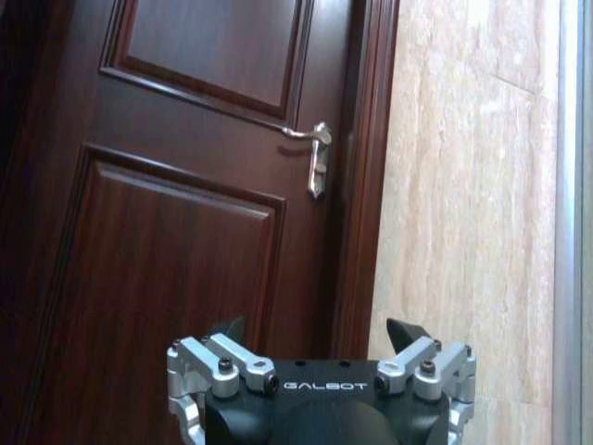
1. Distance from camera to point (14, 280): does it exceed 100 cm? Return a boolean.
false
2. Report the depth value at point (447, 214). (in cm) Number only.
68.4
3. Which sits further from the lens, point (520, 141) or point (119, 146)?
point (520, 141)
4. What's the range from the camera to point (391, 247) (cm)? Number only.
64.6
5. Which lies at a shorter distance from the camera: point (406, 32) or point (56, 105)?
point (56, 105)
